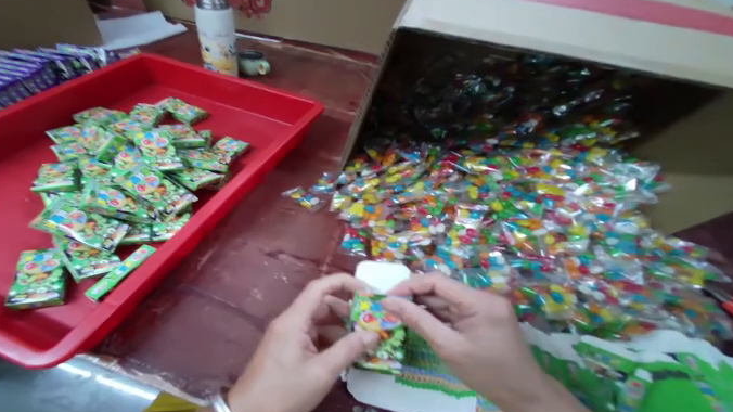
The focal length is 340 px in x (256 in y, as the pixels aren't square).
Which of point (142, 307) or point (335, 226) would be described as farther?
point (335, 226)

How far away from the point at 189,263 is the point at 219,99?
39.2cm

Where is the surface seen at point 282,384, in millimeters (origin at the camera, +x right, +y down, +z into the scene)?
(-57, 157, 218)

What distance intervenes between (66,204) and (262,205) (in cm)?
23.4

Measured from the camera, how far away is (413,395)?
1.125 feet

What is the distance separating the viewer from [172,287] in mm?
360

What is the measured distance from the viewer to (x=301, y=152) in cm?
58.5

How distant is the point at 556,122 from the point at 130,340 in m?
0.675

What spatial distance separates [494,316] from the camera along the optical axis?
25.2 centimetres

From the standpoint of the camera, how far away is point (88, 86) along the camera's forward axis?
0.505 metres

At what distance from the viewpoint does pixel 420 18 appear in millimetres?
299

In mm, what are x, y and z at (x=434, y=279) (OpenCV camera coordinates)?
(48, 74, 272)

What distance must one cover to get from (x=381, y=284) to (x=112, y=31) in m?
0.981

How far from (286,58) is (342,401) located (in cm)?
90.8

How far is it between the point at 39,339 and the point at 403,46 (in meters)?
0.764

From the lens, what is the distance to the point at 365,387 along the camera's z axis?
343 mm

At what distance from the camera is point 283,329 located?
242 millimetres

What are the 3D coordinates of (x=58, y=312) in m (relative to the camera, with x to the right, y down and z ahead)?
(-0.330, 0.152, 0.314)

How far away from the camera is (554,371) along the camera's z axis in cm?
37.8
